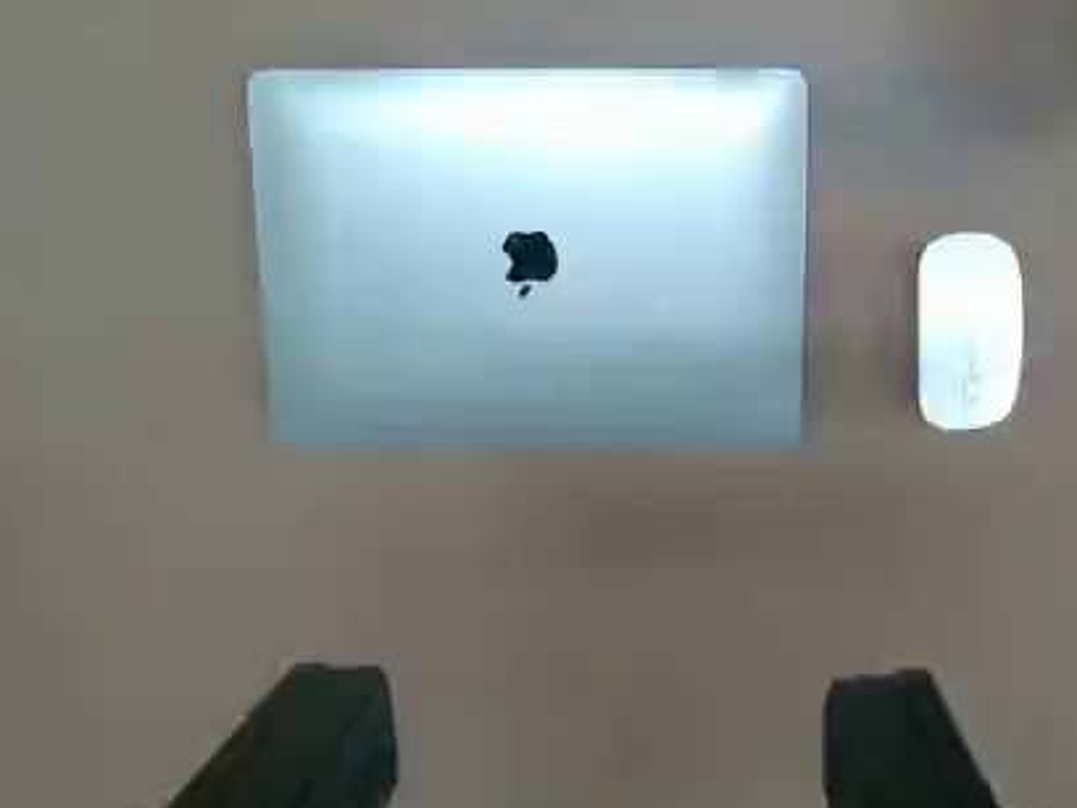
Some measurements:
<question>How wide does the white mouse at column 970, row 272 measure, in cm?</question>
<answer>5.9 centimeters.</answer>
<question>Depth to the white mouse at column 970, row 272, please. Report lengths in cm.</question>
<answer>56.8 centimeters.</answer>
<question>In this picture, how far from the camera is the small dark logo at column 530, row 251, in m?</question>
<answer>0.569 meters.</answer>
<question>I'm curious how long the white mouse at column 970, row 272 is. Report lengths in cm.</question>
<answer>11.1 centimeters.</answer>
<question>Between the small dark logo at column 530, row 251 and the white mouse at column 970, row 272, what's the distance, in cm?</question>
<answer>24.5 centimeters.</answer>
